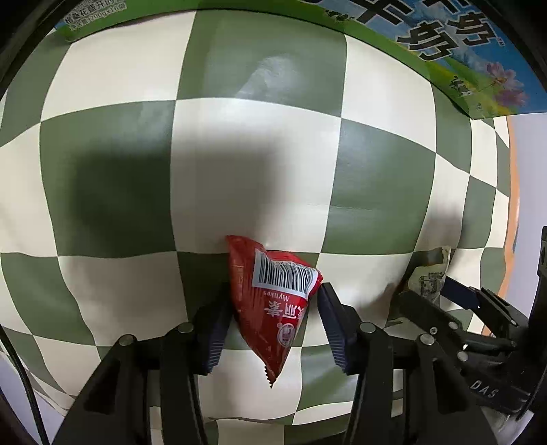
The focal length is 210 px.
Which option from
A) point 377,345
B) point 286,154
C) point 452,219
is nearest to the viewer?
point 377,345

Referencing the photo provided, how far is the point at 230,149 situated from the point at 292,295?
7.2 cm

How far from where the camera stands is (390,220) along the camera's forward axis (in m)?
0.118

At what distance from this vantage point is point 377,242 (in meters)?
0.123

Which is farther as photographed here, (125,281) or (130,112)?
(125,281)

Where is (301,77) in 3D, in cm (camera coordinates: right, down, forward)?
(1.3, -7.3, 8.1)

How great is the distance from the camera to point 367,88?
0.284 feet

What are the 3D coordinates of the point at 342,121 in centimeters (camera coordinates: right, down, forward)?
(3.5, -5.5, 9.2)

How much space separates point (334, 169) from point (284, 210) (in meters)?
0.033

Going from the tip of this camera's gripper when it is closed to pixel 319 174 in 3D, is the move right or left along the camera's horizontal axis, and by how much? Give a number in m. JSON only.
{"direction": "right", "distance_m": 0.023}

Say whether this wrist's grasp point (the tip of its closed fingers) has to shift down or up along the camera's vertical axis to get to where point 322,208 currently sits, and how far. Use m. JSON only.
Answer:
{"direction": "up", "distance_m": 0.045}

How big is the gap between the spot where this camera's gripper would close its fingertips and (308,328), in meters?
0.042

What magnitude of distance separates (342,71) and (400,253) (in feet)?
0.407

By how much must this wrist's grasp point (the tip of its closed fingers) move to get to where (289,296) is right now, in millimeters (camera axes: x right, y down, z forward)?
(7, -4, -38)

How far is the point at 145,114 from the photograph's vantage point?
0.235 feet

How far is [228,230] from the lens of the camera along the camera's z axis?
103 millimetres

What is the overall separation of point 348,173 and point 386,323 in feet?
0.454

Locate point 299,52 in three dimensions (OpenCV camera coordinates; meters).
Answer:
(0.013, -0.086, 0.075)

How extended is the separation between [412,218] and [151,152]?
0.516ft

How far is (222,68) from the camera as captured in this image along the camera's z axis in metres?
0.073

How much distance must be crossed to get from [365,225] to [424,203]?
0.052m

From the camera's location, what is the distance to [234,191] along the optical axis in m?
0.096

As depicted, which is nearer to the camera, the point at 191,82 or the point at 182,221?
the point at 191,82

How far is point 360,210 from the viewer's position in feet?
0.367

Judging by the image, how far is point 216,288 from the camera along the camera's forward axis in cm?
11.2

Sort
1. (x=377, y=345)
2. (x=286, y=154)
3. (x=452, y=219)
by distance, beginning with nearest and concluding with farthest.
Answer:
(x=377, y=345) < (x=286, y=154) < (x=452, y=219)
